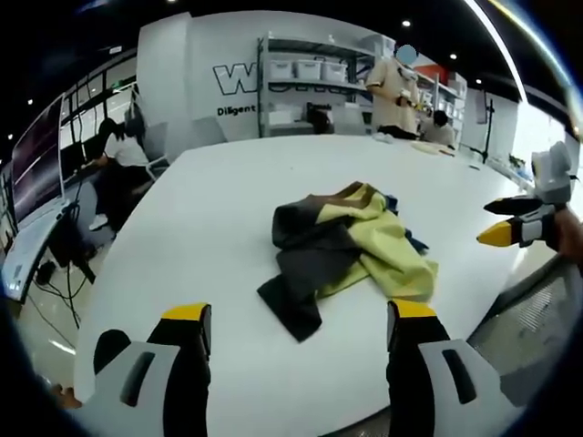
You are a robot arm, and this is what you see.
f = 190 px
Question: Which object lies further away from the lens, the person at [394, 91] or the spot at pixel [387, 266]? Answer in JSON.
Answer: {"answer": "person at [394, 91]"}

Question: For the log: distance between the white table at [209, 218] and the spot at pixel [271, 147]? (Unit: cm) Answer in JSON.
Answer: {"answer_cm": 59.1}

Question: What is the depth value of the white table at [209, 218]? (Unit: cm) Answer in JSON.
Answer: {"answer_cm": 35.7}

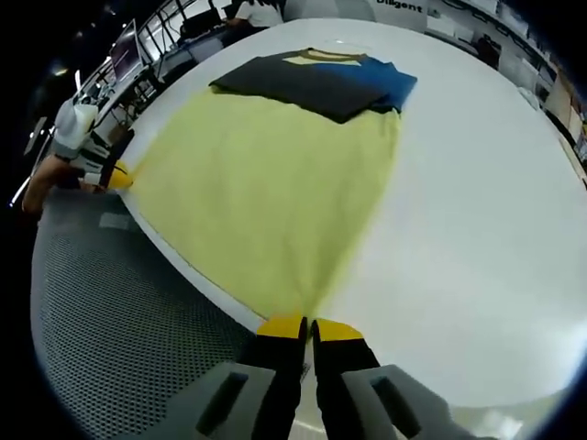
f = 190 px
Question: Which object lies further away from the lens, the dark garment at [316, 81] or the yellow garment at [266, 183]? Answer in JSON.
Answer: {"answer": "dark garment"}

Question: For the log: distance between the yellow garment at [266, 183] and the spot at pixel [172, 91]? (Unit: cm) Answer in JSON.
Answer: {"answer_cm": 53.3}

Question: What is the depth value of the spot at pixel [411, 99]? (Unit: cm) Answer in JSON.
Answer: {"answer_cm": 18.8}

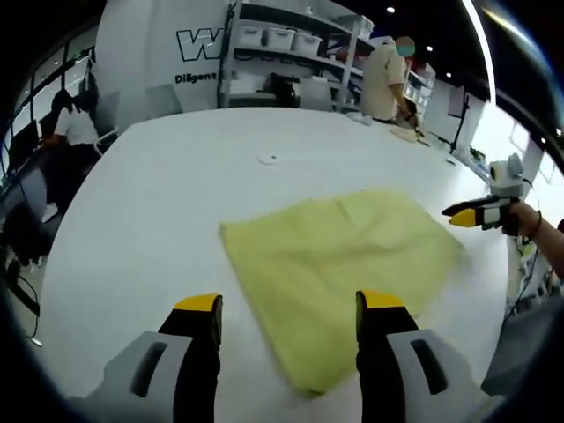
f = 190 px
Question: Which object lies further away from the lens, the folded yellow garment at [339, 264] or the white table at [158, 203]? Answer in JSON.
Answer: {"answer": "white table"}

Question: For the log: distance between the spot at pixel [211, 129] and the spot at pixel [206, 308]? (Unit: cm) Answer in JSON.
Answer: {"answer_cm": 46.5}

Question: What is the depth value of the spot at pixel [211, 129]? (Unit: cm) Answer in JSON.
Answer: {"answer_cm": 42.9}

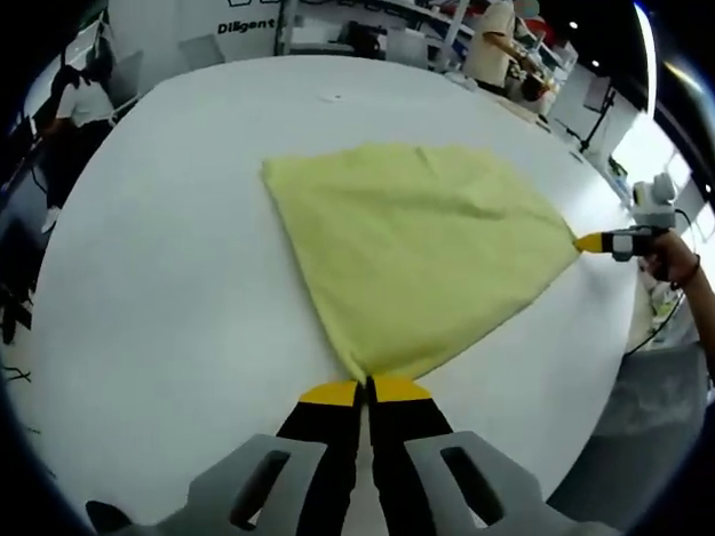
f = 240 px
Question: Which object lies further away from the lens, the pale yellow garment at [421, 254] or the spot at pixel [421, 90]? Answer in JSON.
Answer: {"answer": "spot at pixel [421, 90]"}

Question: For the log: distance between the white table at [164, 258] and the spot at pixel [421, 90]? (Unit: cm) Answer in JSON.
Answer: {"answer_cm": 66.1}

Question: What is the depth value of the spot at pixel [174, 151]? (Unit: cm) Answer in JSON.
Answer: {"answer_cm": 20.9}

